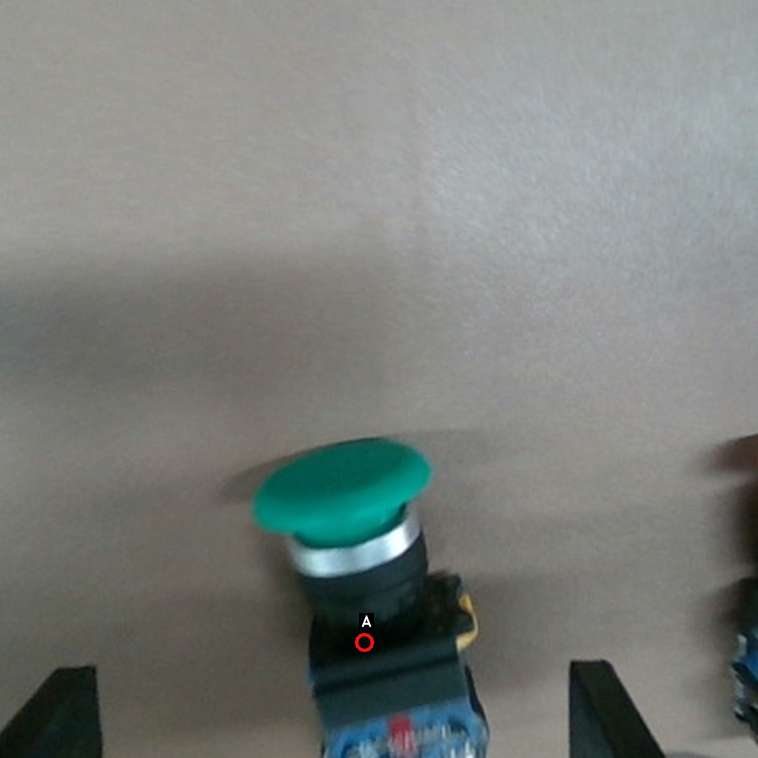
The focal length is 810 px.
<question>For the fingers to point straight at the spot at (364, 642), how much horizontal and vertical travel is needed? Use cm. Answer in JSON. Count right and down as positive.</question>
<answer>{"right_cm": 0.6, "down_cm": -0.3}</answer>
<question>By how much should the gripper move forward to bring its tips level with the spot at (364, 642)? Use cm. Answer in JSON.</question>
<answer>{"answer_cm": 1.0}</answer>
